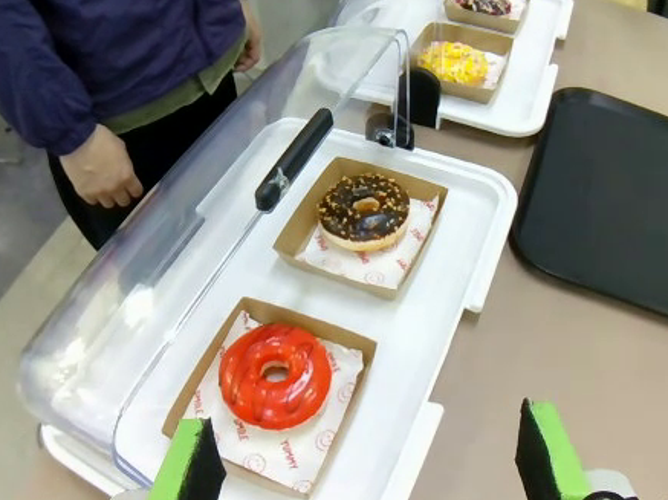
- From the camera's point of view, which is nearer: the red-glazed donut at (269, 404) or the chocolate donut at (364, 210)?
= red-glazed donut
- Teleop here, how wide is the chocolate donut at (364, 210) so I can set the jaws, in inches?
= 3.5
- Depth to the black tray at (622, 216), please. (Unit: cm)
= 56.6
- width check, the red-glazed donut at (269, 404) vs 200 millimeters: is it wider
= no
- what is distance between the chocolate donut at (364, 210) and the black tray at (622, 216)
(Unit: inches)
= 11.7
